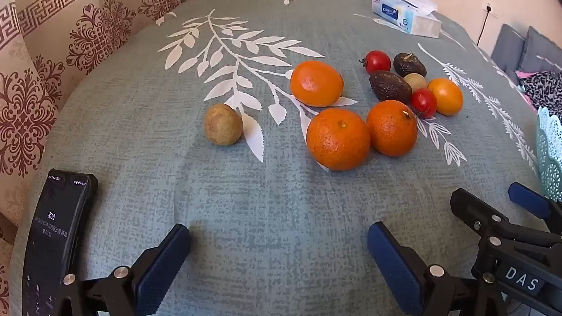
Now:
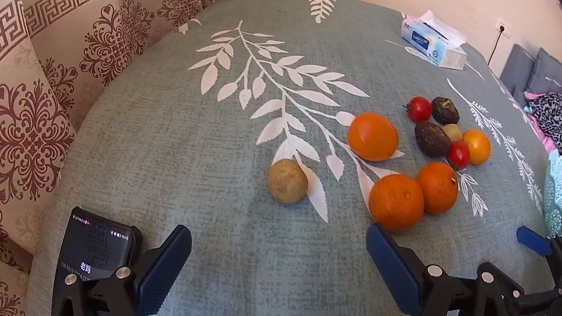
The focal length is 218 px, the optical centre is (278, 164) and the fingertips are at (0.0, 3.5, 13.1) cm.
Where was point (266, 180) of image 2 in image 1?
[204, 125]
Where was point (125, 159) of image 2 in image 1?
[95, 126]
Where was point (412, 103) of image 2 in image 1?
[367, 57]
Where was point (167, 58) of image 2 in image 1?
[141, 46]
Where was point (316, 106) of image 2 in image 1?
[267, 68]
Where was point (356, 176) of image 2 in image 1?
[298, 121]
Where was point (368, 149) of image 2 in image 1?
[310, 94]
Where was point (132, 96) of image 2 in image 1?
[108, 78]
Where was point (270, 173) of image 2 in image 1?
[205, 117]
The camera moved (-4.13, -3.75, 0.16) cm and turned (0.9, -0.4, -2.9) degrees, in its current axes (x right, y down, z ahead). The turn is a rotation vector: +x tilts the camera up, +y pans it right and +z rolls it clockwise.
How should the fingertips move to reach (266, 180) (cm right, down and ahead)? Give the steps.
Match in image 1: (204, 125)
Lens distortion: too large to triangulate
Estimated depth ≈ 15.3 cm
Right of the camera = (x - centre x) * depth / focal length = (266 - 278) * 15.3 / 218 = -0.8 cm
Down from the camera = (y - centre y) * depth / focal length = (180 - 164) * 15.3 / 218 = 1.1 cm
From the fingertips = (right, down, depth) - fingertips = (-0.8, 1.1, 15.3) - (0.0, 3.5, 13.1) = (-0.8, -2.4, 2.2) cm
Between the fingers? no
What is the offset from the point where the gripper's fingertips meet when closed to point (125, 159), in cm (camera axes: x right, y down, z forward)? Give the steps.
Match in image 1: (95, 126)
Lens distortion: too large to triangulate
Estimated depth ≈ 14.9 cm
Right of the camera ≈ -12.8 cm
Down from the camera ≈ -0.4 cm
From the fingertips = (right, down, depth) - fingertips = (-12.8, -0.4, 14.9) - (0.0, 3.5, 13.1) = (-12.8, -3.9, 1.8) cm
Between the fingers? no
